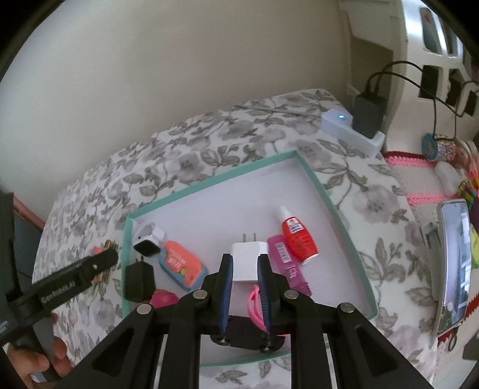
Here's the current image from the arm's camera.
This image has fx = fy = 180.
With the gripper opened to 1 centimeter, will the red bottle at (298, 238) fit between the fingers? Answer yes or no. no
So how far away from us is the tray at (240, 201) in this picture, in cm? 25.6 centimeters
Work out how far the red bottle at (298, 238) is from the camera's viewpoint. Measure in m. 0.189 meters
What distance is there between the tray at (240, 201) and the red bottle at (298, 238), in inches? 4.0 inches
